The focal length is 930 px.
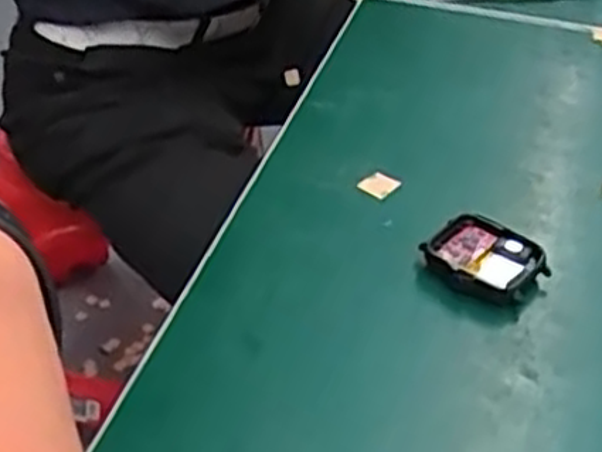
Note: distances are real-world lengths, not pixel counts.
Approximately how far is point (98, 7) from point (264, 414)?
1.659 ft

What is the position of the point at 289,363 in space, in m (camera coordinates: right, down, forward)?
(-0.005, 0.053, 0.367)

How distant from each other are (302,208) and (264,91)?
499 millimetres

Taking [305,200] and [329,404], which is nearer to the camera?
[329,404]

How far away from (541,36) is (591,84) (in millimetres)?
56

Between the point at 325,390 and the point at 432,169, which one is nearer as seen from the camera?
the point at 325,390

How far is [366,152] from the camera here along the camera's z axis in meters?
0.469

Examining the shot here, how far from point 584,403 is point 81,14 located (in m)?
0.552

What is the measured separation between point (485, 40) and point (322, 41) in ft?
1.458

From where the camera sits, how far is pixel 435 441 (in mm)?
336

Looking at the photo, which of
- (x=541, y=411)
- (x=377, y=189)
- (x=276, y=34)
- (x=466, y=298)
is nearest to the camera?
(x=541, y=411)

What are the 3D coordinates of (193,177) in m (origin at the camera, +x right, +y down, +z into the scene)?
(-0.092, -0.041, 0.788)

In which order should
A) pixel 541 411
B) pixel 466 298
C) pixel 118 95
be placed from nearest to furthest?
pixel 541 411 < pixel 466 298 < pixel 118 95

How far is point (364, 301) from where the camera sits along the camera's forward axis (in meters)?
0.398

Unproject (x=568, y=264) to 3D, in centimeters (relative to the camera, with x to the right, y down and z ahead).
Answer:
(11.7, 1.6, 41.4)

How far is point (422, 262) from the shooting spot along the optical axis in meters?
0.407

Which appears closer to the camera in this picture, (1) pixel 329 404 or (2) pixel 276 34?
(1) pixel 329 404

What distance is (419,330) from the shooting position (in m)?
0.384

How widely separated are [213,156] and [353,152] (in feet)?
1.137

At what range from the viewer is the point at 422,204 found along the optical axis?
1.440 feet

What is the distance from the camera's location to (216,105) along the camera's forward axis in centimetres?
82.7

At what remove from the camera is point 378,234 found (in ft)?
1.402

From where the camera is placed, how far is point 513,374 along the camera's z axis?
14.11 inches
